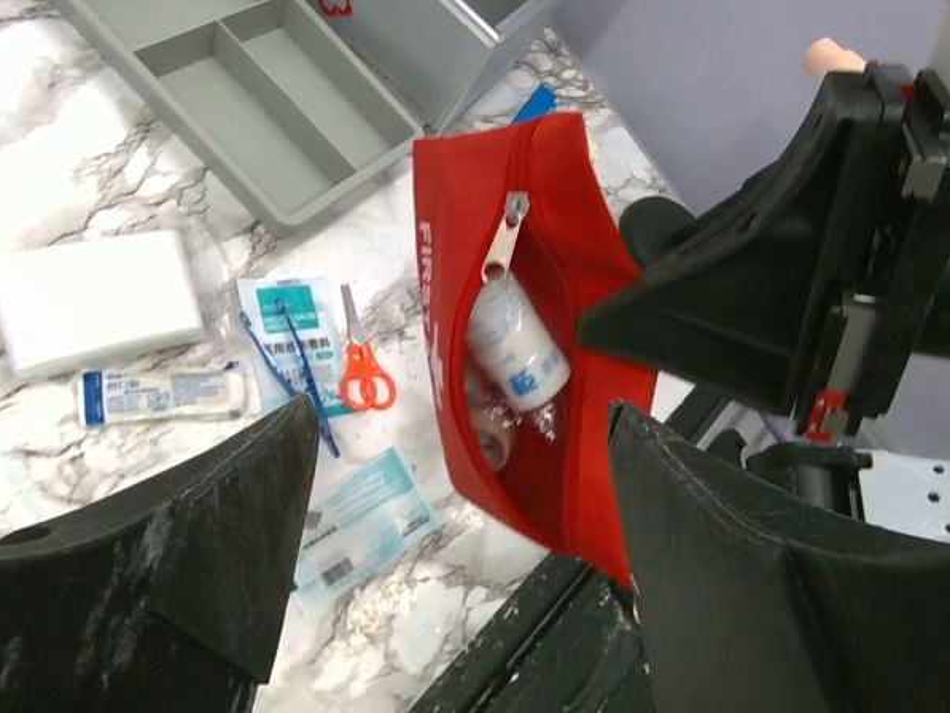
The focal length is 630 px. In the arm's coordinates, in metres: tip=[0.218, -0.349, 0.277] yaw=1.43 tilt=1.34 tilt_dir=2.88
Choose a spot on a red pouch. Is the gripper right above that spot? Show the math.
Red pouch: at (552, 494)
Where the gripper would land: (267, 538)
Error right in the picture ≈ 0.078 m
Error up in the picture ≈ 0.002 m
Picture right, in the arm's axes = (cos(yaw), sin(yaw)) = (cos(1.43), sin(1.43)) = (0.140, 0.990)
Picture up, in the arm's axes = (-sin(yaw), cos(yaw)) = (-0.990, 0.140)
Move = error right × picture right + error up × picture up = 0.078 × (0.140, 0.990) + 0.002 × (-0.990, 0.140) = (0.009, 0.077) m
Target = tip + move = (0.218, -0.349) + (0.009, 0.077) = (0.227, -0.272) m
Distance to move = √(0.009² + 0.077²) = 0.078 m
Lined up (within 0.02 m)? 0.078 ≥ 0.02, so no
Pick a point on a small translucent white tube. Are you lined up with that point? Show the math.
Small translucent white tube: at (199, 393)
Where the gripper would land: (267, 538)
Error right in the picture ≈ -0.051 m
Error up in the picture ≈ 0.077 m
Picture right, in the arm's axes = (cos(yaw), sin(yaw)) = (cos(1.43), sin(1.43)) = (0.140, 0.990)
Picture up, in the arm's axes = (-sin(yaw), cos(yaw)) = (-0.990, 0.140)
Move = error right × picture right + error up × picture up = -0.051 × (0.140, 0.990) + 0.077 × (-0.990, 0.140) = (-0.083, -0.040) m
Target = tip + move = (0.218, -0.349) + (-0.083, -0.040) = (0.135, -0.389) m
Distance to move = √((-0.083)² + (-0.040)²) = 0.092 m
Lined up (within 0.02 m)? 0.092 ≥ 0.02, so no
